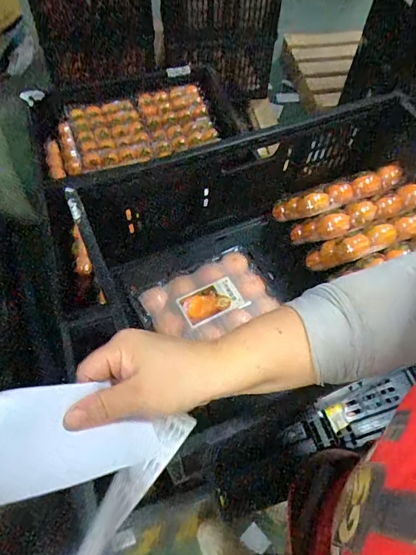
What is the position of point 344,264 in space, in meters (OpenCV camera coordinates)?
(0.224, -0.021, 0.653)

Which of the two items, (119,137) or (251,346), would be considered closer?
(251,346)

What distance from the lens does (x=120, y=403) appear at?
0.289 metres

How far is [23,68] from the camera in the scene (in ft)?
7.435

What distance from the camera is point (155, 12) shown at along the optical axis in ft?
5.347

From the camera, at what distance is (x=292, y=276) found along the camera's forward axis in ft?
2.460

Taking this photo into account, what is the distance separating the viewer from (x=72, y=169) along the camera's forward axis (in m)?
1.174

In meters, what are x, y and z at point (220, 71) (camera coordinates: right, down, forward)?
(0.064, -1.084, 2.088)

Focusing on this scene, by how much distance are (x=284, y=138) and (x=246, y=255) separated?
0.218 metres

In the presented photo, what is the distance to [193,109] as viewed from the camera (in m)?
1.352

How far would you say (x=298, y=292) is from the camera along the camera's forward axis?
74.5cm

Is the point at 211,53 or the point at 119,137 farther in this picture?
the point at 211,53

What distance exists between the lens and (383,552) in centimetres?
20.9

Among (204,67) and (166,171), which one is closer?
(166,171)

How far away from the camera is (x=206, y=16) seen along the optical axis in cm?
191.9

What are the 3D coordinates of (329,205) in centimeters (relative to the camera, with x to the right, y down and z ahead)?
(20.7, -12.2, 67.5)

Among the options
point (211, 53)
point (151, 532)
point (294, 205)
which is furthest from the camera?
point (211, 53)

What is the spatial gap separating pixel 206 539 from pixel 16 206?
4.037ft

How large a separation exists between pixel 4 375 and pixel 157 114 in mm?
947

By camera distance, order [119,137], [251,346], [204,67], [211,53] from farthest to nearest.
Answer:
[211,53] > [204,67] > [119,137] > [251,346]

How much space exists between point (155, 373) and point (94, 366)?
1.81 inches

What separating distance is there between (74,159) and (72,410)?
104.2 cm

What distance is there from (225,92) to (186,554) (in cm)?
211.2
